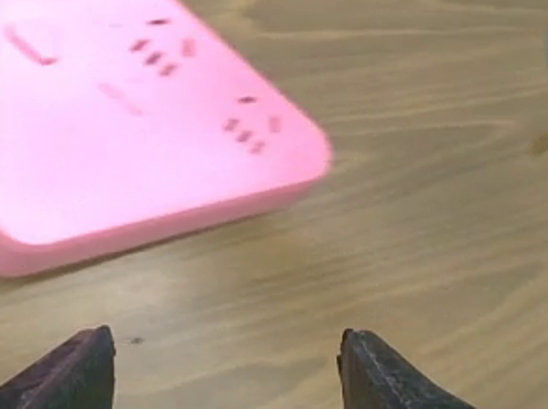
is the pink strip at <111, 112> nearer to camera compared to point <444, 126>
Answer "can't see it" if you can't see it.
yes

